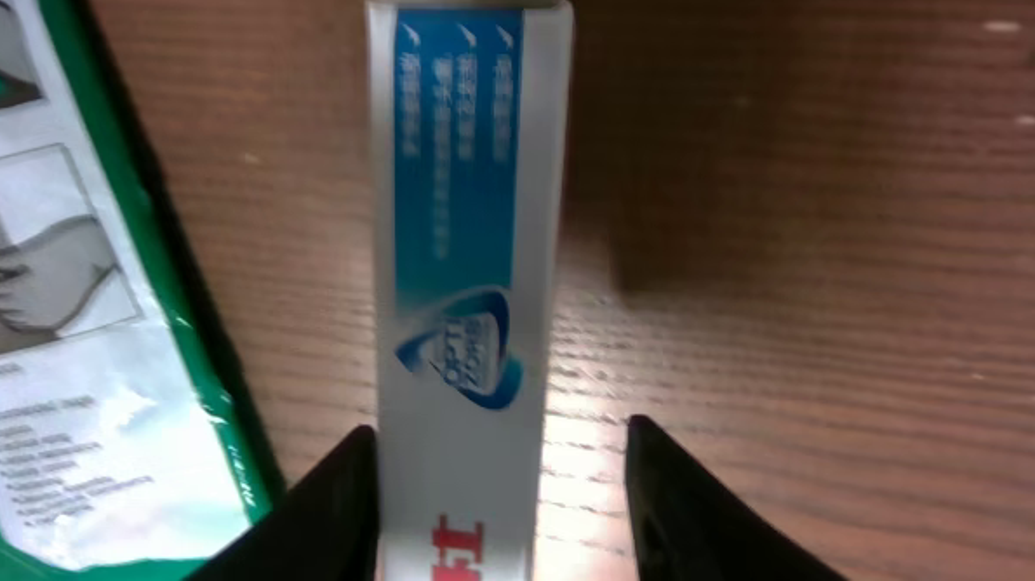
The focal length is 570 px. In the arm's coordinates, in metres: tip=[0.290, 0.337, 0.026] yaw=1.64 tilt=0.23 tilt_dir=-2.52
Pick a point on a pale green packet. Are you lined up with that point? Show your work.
Pale green packet: at (100, 479)
Where the gripper would land: (489, 472)
Offset right in the image ≈ -0.095 m
Offset up in the image ≈ -0.024 m
Image right, in the arm's axes = (cos(yaw), sin(yaw)) = (cos(1.64), sin(1.64)) = (-0.069, 0.998)
Image up, in the arm's axes = (-sin(yaw), cos(yaw)) = (-0.998, -0.069)
Move = offset right × image right + offset up × image up = -0.095 × (-0.069, 0.998) + (-0.024) × (-0.998, -0.069) = (0.031, -0.093) m
Goal = tip + move = (0.290, 0.337) + (0.031, -0.093) = (0.321, 0.244) m
Distance to move = √(0.031² + (-0.093)²) = 0.098 m
Lined up (within 0.02 m)? 0.098 ≥ 0.02, so no
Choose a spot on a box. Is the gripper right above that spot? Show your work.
Box: at (467, 56)
Where the gripper would land: (489, 472)
Offset right in the image ≈ -0.001 m
Offset up in the image ≈ 0.063 m
Image right, in the arm's axes = (cos(yaw), sin(yaw)) = (cos(1.64), sin(1.64)) = (-0.069, 0.998)
Image up, in the arm's axes = (-sin(yaw), cos(yaw)) = (-0.998, -0.069)
Move = offset right × image right + offset up × image up = -0.001 × (-0.069, 0.998) + 0.063 × (-0.998, -0.069) = (-0.063, -0.005) m
Goal = tip + move = (0.290, 0.337) + (-0.063, -0.005) = (0.227, 0.332) m
Distance to move = √((-0.063)² + (-0.005)²) = 0.063 m
Lined up (within 0.02 m)? 0.063 ≥ 0.02, so no
